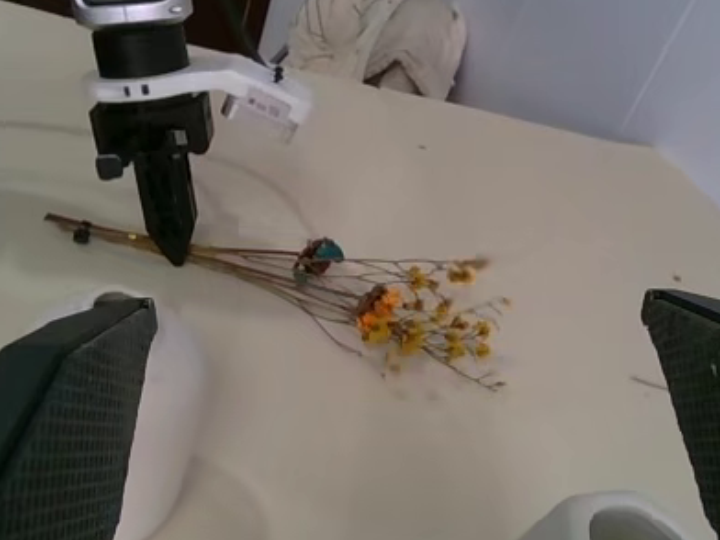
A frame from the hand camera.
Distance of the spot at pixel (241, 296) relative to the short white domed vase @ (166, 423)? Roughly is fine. The vector from the short white domed vase @ (166, 423) to the spot at pixel (241, 296) has a length of 19 centimeters.
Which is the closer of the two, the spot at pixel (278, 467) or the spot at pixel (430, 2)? Between the spot at pixel (278, 467) and the spot at pixel (430, 2), the one that comes first in depth is the spot at pixel (278, 467).
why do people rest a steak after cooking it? so it keeps more of its juices
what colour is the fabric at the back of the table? beige or off-white
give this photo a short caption robot arm reaching for dried flowers
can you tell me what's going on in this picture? a black and white robot arm has its tip at the stems of a small bunch of dried flowers lying on a pale table, with rounded white objects nearby.
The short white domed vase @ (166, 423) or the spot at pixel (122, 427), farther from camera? Of the short white domed vase @ (166, 423) and the spot at pixel (122, 427), the one with the larger depth is the short white domed vase @ (166, 423).
